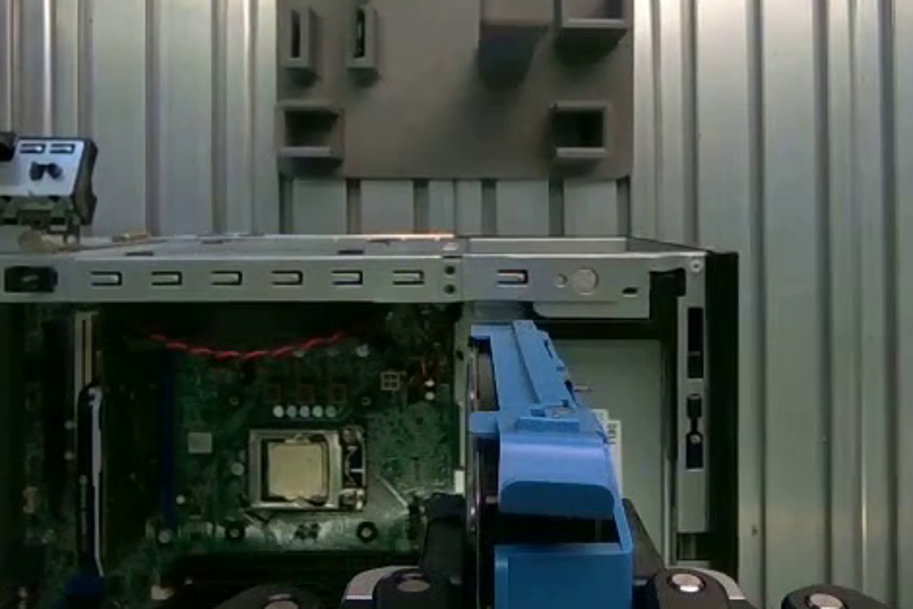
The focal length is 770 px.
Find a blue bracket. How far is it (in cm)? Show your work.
Pixel: (561, 592)
Edge pixels: (499, 499), (616, 486)
Apparent size = sqrt((616 - 499)^2 + (499 - 486)^2) = 118 px
Real size ≈ 1.7 cm
Distance = focal length * real size / apparent size = 770 * 1.7 / 118 = 11.1 cm
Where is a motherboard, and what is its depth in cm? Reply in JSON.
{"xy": [221, 448], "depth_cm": 42.9}
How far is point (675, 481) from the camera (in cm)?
28.6
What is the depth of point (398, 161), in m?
0.44
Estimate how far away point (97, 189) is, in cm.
44.9
